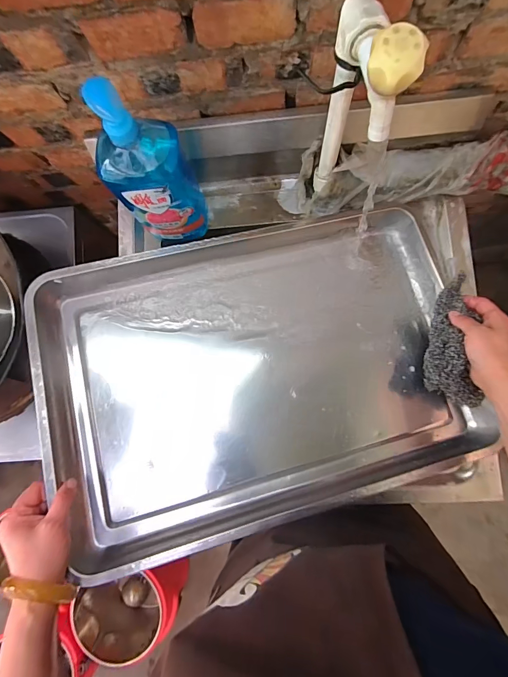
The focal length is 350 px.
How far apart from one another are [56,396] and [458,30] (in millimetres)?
674

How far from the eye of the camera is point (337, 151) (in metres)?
0.512

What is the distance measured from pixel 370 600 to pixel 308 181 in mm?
570

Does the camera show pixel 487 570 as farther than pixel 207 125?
Yes

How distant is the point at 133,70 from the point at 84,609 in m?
1.428

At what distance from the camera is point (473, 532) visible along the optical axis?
1.261m

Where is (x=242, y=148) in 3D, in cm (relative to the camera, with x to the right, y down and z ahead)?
(-1.9, -31.3, 57.4)

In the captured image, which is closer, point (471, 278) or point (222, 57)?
point (222, 57)

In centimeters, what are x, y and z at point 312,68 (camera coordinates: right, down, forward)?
(7.6, -35.0, 44.9)

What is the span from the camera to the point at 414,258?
565 mm

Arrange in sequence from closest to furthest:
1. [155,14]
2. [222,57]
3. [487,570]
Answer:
[155,14], [222,57], [487,570]

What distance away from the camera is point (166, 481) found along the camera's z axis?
0.491 metres

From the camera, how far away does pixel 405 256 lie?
575mm

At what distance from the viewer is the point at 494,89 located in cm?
49.5

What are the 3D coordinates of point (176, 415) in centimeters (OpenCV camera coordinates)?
(-11.4, 11.3, 51.3)

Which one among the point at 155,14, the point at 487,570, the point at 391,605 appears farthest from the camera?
the point at 487,570

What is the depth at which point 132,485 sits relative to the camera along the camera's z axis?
478 mm

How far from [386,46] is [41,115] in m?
0.479

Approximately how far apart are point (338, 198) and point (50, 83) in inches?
17.28

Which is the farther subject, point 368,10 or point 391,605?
point 368,10

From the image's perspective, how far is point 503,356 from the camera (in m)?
0.413

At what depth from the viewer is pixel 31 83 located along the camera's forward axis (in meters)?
0.448
